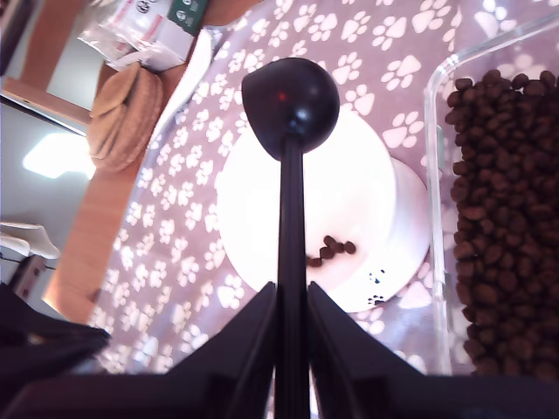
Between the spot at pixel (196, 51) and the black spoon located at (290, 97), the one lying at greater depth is the spot at pixel (196, 51).
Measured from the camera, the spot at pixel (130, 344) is 462 mm away.
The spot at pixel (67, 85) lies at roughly 805 mm from the camera.
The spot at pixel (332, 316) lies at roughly 103 mm from the camera.
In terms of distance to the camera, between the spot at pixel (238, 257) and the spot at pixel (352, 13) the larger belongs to the spot at pixel (352, 13).
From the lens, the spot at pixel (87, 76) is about 830 mm away.
